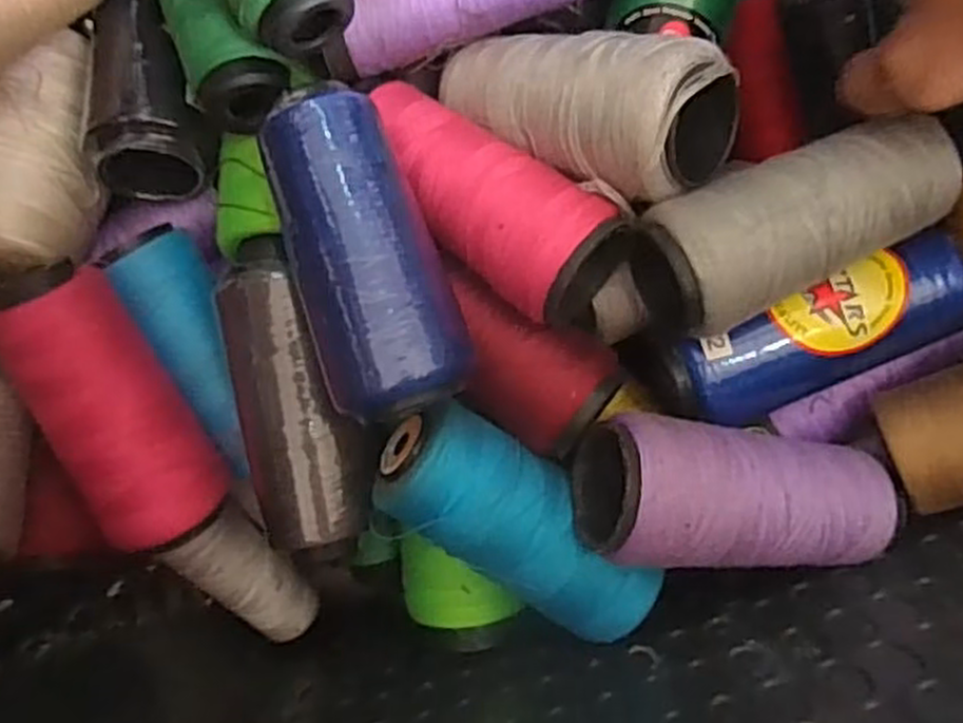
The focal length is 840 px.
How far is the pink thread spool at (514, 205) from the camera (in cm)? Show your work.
Opposite edges: (370, 94), (628, 245)
Physical span ≈ 11.1 cm
Apparent span = √((628 - 370)² + (245 - 94)²) = 299 px
Depth = focal length · physical span / apparent span = 840 · 11.1 / 299 = 31.2 cm
